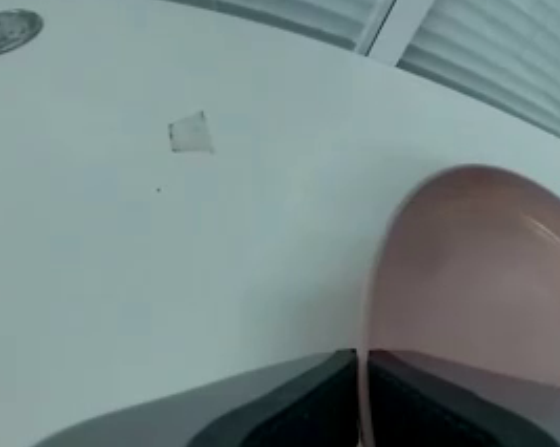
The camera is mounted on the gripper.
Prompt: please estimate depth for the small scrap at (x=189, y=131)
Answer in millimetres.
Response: 167 millimetres

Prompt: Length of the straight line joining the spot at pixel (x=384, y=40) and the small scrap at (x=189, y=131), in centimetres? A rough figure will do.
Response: 21 centimetres

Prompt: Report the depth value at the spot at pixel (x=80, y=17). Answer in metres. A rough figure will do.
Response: 0.19 metres

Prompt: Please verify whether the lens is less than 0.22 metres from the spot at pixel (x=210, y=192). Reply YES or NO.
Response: YES

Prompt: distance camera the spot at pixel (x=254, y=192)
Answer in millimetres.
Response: 158 millimetres

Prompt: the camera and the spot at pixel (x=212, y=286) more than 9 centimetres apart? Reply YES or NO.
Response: YES

